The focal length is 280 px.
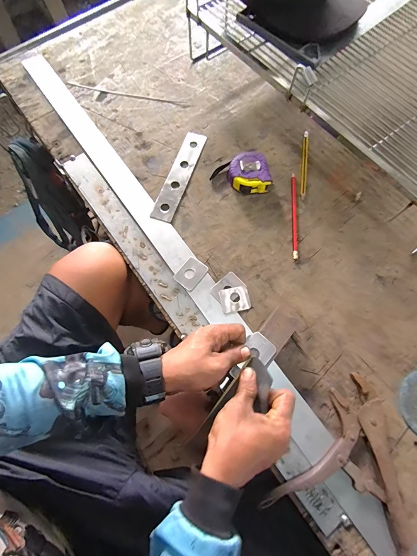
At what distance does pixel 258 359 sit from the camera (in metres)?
0.374

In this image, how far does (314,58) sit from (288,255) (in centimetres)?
32.6

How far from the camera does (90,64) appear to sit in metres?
0.616

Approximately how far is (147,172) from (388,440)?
1.861 feet

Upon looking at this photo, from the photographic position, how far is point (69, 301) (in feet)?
1.287

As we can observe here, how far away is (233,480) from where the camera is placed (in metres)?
0.287

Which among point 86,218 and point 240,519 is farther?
point 86,218

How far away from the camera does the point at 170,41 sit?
2.094 ft

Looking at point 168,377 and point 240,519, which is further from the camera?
point 240,519

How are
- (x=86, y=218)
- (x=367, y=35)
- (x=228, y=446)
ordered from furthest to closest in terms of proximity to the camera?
(x=86, y=218) → (x=367, y=35) → (x=228, y=446)

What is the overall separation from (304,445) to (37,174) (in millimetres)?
946

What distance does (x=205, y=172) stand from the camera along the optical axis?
0.525m

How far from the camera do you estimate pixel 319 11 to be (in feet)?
1.491

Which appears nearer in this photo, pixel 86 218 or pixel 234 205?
pixel 234 205

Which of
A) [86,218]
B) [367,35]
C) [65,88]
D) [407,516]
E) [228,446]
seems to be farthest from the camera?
[86,218]

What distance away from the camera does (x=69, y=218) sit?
967mm

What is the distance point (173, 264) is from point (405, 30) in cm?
58.6

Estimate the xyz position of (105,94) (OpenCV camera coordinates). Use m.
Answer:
(-0.218, -0.390, 0.585)

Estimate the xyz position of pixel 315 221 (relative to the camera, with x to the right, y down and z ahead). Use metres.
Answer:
(0.186, -0.100, 0.493)

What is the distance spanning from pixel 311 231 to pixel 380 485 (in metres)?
0.365

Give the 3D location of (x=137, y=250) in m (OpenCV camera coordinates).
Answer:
(-0.121, -0.048, 0.476)

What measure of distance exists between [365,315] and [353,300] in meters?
0.028

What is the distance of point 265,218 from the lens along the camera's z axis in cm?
49.6
